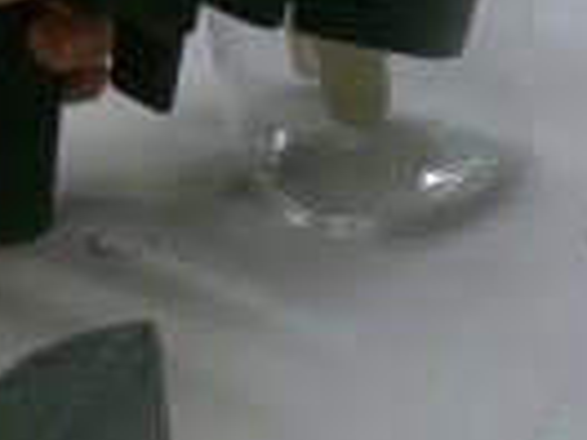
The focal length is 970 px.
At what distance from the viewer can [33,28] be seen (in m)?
0.24

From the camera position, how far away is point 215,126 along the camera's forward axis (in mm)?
329

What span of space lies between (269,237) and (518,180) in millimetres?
73

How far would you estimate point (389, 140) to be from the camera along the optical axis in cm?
24.5

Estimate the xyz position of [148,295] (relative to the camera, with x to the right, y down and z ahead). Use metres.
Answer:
(-0.034, 0.019, 0.252)

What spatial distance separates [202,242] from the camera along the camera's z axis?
27.1cm

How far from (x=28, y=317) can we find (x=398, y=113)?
0.334ft

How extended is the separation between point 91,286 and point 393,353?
83mm

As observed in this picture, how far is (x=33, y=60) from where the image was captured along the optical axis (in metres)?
0.25

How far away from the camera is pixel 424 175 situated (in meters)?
0.25

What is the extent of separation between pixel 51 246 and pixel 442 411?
12.6 cm

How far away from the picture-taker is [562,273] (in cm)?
23.4

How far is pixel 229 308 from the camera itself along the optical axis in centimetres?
24.3

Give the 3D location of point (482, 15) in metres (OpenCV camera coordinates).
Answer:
(0.045, -0.049, 0.231)

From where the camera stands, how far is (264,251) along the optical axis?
26.2 centimetres

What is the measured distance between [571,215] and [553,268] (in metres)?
0.03

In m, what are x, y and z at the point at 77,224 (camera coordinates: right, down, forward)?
(-0.057, 0.002, 0.287)
